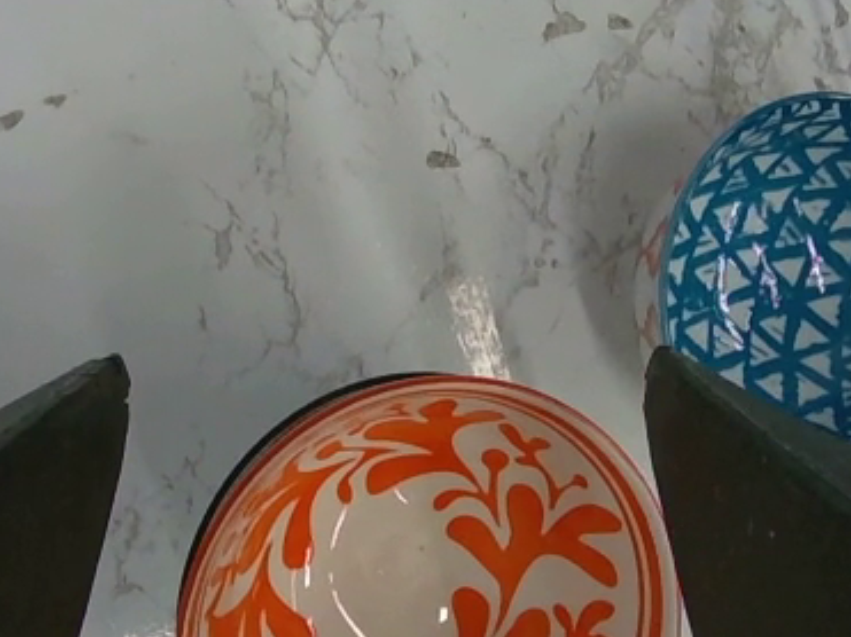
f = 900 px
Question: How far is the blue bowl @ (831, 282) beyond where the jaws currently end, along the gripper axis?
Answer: Around 4.1 inches forward.

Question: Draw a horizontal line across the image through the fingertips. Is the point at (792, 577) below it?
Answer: Yes.

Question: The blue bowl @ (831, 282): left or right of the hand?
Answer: Right, I think.

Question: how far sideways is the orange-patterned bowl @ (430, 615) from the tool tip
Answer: Close to 0.4 inches right.

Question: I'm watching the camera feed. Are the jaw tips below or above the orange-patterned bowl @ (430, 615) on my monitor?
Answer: The jaw tips appear above the orange-patterned bowl @ (430, 615) in the picture.

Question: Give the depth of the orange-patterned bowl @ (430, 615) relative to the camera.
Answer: Maybe 9.5 inches.

